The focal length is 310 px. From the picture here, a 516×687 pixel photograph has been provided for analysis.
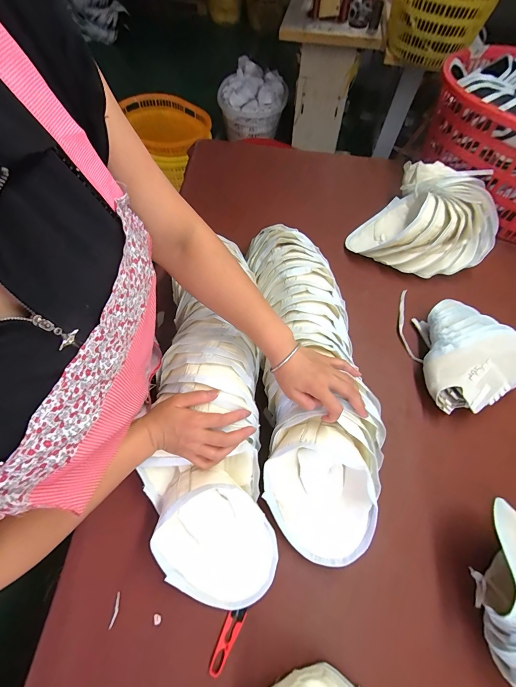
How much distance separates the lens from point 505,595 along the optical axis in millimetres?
476

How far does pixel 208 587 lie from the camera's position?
0.484 meters

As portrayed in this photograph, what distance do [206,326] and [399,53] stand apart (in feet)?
5.666

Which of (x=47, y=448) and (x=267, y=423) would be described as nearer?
(x=47, y=448)

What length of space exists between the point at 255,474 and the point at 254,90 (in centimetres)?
241.6

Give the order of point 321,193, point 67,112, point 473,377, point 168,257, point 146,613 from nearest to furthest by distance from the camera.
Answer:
point 67,112 → point 168,257 → point 146,613 → point 473,377 → point 321,193

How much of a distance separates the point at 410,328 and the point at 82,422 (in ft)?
2.337

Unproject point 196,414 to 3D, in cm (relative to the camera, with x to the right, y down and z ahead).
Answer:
(-9.4, 10.7, 46.5)

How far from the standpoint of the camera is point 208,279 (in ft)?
1.423

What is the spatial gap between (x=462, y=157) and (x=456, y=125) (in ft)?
0.260

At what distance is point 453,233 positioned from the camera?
757 millimetres

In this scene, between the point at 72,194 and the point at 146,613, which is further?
the point at 146,613

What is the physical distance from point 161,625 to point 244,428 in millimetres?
322

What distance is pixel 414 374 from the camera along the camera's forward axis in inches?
26.46

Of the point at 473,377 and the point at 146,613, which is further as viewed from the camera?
the point at 473,377

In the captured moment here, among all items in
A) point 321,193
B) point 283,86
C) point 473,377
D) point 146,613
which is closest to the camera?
point 146,613

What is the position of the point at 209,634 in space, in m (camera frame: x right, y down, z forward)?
(-0.073, 0.438, 0.460)

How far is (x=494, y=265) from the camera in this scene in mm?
840

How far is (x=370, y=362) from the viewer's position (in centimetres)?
71.0

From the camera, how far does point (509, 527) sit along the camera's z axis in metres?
0.447

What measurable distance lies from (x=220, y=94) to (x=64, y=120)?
2522 mm

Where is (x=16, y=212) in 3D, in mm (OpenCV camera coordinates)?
(-148, -80, 187)

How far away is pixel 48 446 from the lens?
0.751 ft
